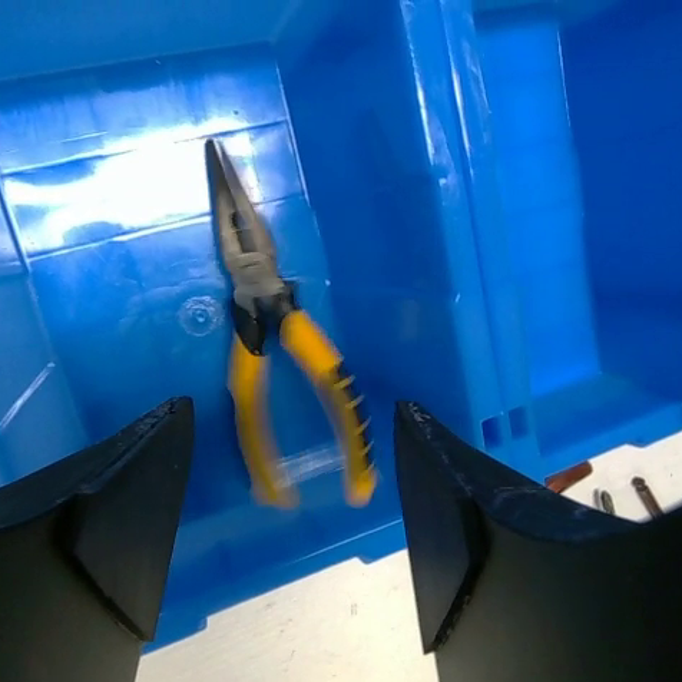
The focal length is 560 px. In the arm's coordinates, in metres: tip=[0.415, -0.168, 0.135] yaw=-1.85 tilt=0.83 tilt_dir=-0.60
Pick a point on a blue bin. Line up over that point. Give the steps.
Blue bin: pixel (517, 197)
Going straight down, the gripper lands at: (218, 360)
Offset right in the image ≈ 0.157 m
Offset up in the image ≈ 0.080 m
Image right, in the arm's axes = (cos(yaw), sin(yaw)) = (cos(-1.85), sin(-1.85)) = (-0.276, -0.961)
Image up, in the arm's axes = (-sin(yaw), cos(yaw)) = (0.961, -0.276)
Move = offset right × image right + offset up × image up = 0.157 × (-0.276, -0.961) + 0.080 × (0.961, -0.276) = (0.034, -0.173) m
Target = tip + move = (0.415, -0.168) + (0.034, -0.173) = (0.449, -0.341) m
Length of the move = √(0.034² + (-0.173)²) = 0.176 m
Lined up before the move (within 0.02 m)? 0.176 ≥ 0.02, so no
